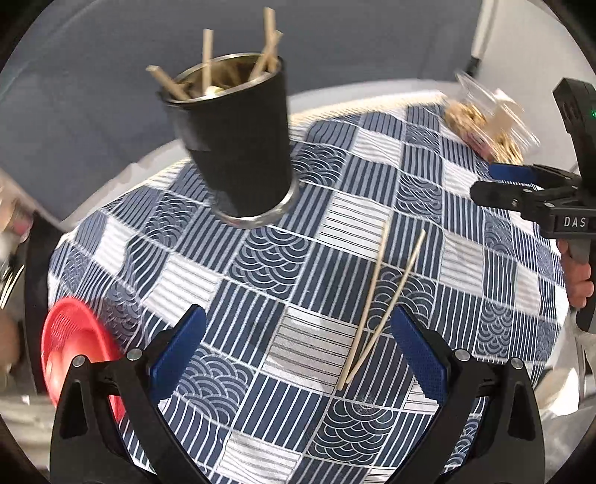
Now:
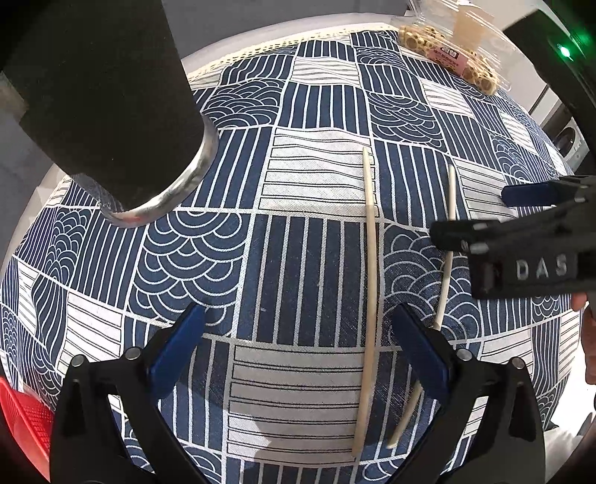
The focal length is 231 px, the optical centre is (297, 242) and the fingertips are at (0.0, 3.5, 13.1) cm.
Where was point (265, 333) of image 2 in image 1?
[305, 303]
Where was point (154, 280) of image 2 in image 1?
[247, 262]
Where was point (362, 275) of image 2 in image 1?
[362, 288]
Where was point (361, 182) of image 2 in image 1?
[379, 238]
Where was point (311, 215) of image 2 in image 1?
[344, 250]
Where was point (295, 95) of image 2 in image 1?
[352, 166]
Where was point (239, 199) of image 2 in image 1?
[307, 231]
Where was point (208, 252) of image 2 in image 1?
[284, 255]
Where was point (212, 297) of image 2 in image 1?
[282, 279]
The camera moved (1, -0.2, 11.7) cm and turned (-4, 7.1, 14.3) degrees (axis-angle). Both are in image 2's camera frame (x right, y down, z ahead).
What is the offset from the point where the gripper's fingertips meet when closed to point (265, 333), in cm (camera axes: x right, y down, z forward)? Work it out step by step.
Same point in image 1: (305, 303)
Lens distortion: small
Corrected for the turn = (305, 303) rotated by (4, -7.1, -14.3) degrees = (289, 286)
Shift in y = 286 - 333 = -47 px
Pixels from centre = 286 - 242 = 44 px
Depth = (focal length * move down - pixels from centre * move ahead) / shift = (231 * (-0.2) - 44 * 11.7) / (-47) = (-46.2 - 514.8) / (-47) = -561 / (-47) = 11.9 cm
Right of the camera ≈ -1.8 cm
Down from the camera ≈ 5.0 cm
Offset = (right, down, depth) - fingertips = (-1.8, 5.0, 11.9) - (0.0, 3.5, 13.1) = (-1.8, 1.5, -1.2) cm
If I closed now, would that point be between the fingertips? maybe
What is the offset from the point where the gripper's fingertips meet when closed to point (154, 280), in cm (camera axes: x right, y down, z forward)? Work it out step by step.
Same point in image 1: (247, 262)
Lens distortion: too large to triangulate
Depth by eye ≈ 12.0 cm
Right of the camera ≈ -8.7 cm
Down from the camera ≈ 2.3 cm
Offset = (right, down, depth) - fingertips = (-8.7, 2.3, 12.0) - (0.0, 3.5, 13.1) = (-8.7, -1.2, -1.1) cm
If I closed now, would that point be between the fingertips? no
